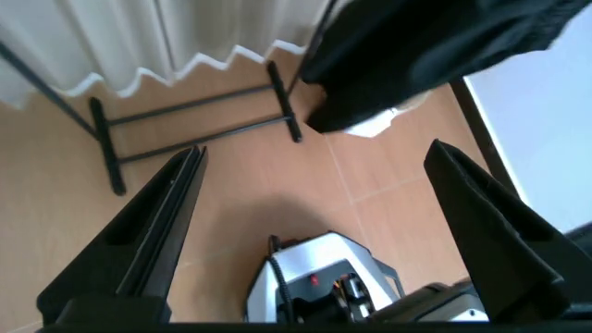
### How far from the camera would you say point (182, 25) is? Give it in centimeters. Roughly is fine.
Maybe 104cm.

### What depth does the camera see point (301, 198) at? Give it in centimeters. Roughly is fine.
Roughly 130cm.

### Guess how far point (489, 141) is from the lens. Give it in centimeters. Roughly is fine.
It's roughly 155cm from the lens.

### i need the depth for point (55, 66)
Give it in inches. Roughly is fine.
Close to 40in.

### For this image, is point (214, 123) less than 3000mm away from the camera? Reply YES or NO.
YES.

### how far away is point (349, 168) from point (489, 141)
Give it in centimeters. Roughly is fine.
About 79cm.

